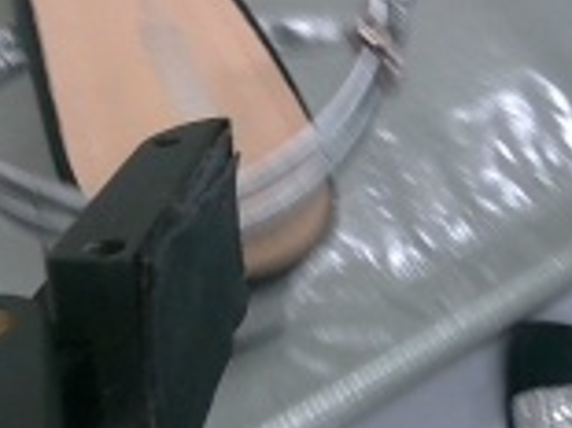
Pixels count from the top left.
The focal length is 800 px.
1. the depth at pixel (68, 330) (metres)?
Estimated at 0.078 m.
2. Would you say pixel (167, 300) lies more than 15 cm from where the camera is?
no
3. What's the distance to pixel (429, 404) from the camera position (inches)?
Close to 16.0 in.
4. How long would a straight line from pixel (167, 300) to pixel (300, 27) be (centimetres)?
Somewhere around 19.2 cm.
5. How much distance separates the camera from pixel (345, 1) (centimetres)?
Depth: 27.1 cm.
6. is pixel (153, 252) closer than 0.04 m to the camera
no
